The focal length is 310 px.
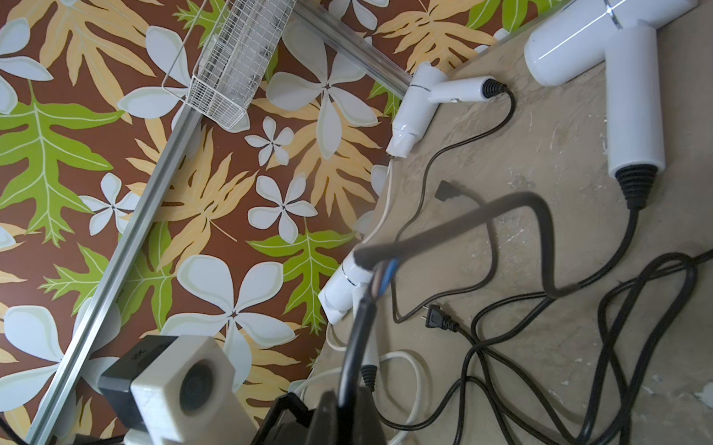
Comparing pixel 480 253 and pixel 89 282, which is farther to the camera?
pixel 89 282

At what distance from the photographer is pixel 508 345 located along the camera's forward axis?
1.001 ft

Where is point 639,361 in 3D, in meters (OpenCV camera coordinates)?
(0.189, 0.088, 0.215)

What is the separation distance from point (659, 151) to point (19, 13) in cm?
83.4

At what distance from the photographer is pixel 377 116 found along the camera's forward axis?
0.756m

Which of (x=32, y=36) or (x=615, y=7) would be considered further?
(x=32, y=36)

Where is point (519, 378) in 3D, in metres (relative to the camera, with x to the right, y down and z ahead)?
(0.146, 0.133, 0.284)

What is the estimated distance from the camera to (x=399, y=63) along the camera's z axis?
2.388ft

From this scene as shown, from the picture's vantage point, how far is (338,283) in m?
0.550

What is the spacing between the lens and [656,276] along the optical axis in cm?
23.2

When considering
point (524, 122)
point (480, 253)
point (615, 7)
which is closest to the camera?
point (615, 7)

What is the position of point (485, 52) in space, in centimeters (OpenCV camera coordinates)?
(23.3, -28.9, 58.8)

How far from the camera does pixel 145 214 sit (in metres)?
0.521

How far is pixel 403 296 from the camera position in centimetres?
47.5

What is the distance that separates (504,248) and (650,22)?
0.217 m

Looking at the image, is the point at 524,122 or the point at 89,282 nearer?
the point at 524,122

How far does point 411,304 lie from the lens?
45.2cm

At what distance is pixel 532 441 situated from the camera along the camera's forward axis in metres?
0.254

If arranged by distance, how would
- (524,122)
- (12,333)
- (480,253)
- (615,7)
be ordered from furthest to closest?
1. (12,333)
2. (524,122)
3. (480,253)
4. (615,7)

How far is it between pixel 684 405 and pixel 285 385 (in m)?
0.634

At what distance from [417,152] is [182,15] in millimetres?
505

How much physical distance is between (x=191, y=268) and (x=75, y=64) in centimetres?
37.3

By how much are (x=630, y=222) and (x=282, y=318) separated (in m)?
0.589
